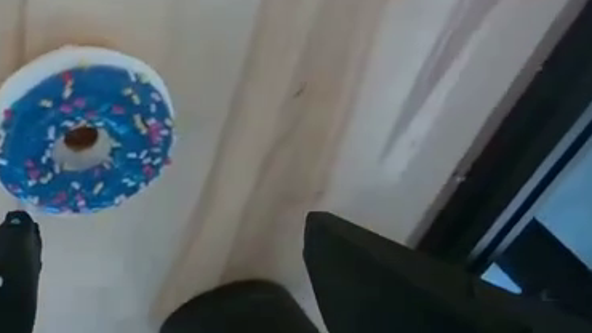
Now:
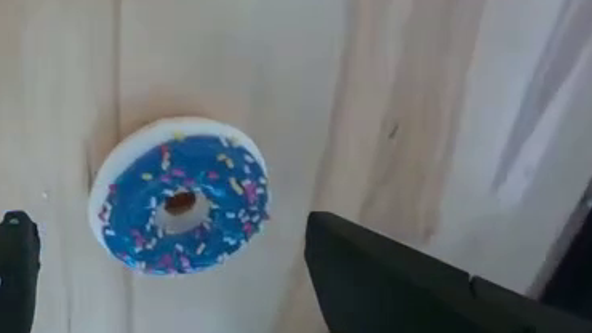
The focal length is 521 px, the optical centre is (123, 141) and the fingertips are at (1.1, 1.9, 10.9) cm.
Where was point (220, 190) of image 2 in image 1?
[124, 127]
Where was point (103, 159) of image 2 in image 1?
[1, 83]
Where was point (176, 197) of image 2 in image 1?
[77, 132]
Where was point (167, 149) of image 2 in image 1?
[70, 77]
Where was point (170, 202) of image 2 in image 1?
[70, 136]
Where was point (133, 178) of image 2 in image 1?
[32, 105]
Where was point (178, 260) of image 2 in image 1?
[73, 198]
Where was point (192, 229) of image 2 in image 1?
[91, 168]
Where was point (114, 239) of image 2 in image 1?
[5, 169]
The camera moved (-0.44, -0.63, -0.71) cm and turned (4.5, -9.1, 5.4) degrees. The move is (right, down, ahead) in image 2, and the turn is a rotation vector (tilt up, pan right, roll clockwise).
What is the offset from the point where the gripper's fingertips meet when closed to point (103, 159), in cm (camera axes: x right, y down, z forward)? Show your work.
Match in image 1: (1, 83)
Lens distortion: small
Without the rotation = (1, 83) rotated by (-4.5, 9.1, -5.4) degrees = (83, 133)
Disparity in y = 133 − 159 = -26 px
Pixels from centre = 133 − 141 = -8 px
Depth = (focal length × move down − pixels from centre × move ahead) / disparity = (521 × (-0.63) − (-8) × (-0.71)) / (-26) = (-328.23 − 5.68) / (-26) = -333.91 / (-26) = 12.8 cm
Right of the camera = (x − centre x) × depth / focal length = (103 − 123) × 12.8 / 521 = -0.5 cm
Down from the camera = (y − centre y) × depth / focal length = (159 − 141) × 12.8 / 521 = 0.4 cm
From the fingertips = (right, down, depth) − fingertips = (-0.5, 0.4, 12.8) − (1.1, 1.9, 10.9) = (-1.6, -1.5, 1.9) cm
Between the fingers? no
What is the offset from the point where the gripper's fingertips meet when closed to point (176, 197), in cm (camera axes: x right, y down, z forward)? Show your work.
Match in image 1: (77, 132)
Lens distortion: small
Without the rotation = (77, 132) rotated by (-4.5, 9.1, -5.4) degrees = (161, 173)
Disparity in y = 173 − 197 = -24 px
Pixels from centre = 173 − 141 = 32 px
Depth = (focal length × move down − pixels from centre × move ahead) / disparity = (521 × (-0.63) − 32 × (-0.71)) / (-24) = (-328.23 − (-22.72)) / (-24) = -305.51 / (-24) = 12.7 cm
Right of the camera = (x − centre x) × depth / focal length = (176 − 123) × 12.7 / 521 = 1.3 cm
Down from the camera = (y − centre y) × depth / focal length = (197 − 141) × 12.7 / 521 = 1.4 cm
From the fingertips = (right, down, depth) − fingertips = (1.3, 1.4, 12.7) − (1.1, 1.9, 10.9) = (0.2, -0.5, 1.8) cm
Between the fingers? no
